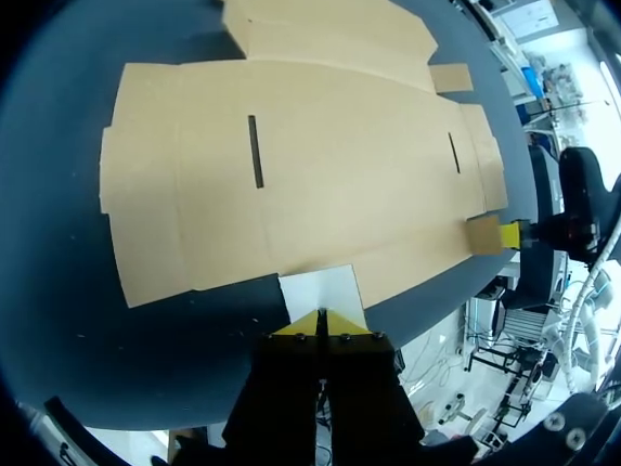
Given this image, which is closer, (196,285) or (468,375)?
(196,285)

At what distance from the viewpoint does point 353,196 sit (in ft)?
0.473

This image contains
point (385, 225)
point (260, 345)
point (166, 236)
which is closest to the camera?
point (260, 345)

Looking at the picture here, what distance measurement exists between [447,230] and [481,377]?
3.022 m

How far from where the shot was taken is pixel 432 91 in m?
0.186

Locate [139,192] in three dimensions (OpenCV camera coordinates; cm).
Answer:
(-9.2, -2.1, 9.6)

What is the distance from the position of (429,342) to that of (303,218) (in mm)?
1562

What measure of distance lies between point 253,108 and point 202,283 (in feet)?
0.338

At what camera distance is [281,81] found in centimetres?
12.5

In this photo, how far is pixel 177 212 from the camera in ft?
0.342

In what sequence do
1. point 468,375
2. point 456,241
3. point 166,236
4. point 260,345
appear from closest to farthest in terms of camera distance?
point 260,345, point 166,236, point 456,241, point 468,375

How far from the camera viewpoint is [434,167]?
177mm

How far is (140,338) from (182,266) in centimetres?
5.4

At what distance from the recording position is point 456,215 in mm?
189

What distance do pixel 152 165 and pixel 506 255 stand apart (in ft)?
1.375

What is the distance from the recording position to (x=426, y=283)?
172 millimetres

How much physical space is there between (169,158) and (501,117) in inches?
19.93

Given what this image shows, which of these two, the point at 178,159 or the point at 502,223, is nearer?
the point at 178,159

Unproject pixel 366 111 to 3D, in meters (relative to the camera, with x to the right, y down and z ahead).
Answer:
(0.041, -0.091, 0.150)

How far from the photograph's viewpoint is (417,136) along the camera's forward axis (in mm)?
170

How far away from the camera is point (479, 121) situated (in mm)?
202

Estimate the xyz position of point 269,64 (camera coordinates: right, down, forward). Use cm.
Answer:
(-2.9, -11.3, 12.2)
